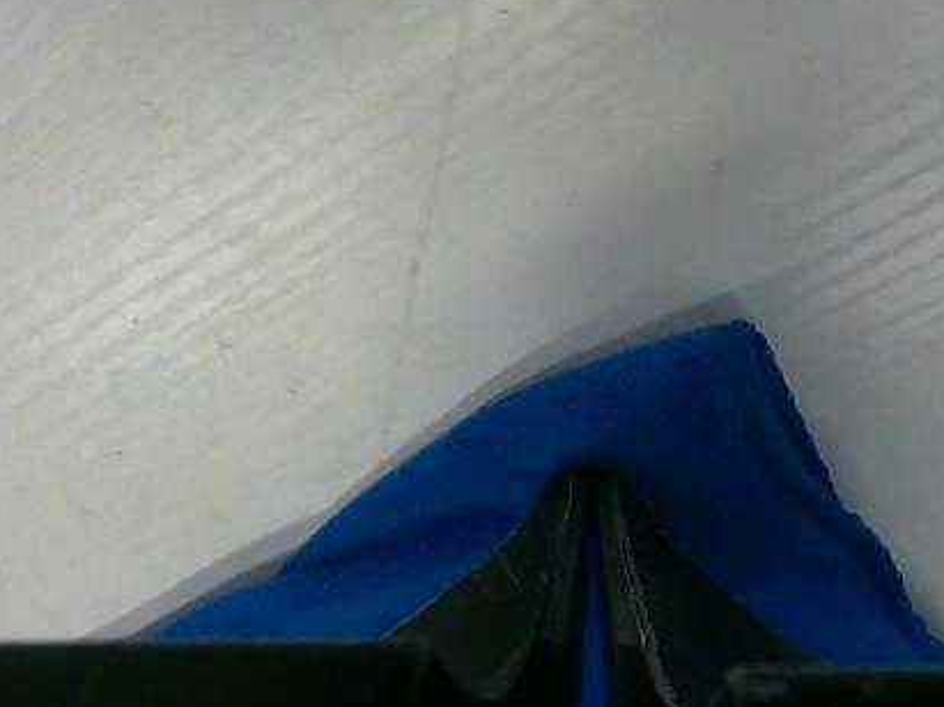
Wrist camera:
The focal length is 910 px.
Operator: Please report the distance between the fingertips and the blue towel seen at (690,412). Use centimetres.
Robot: 2.4
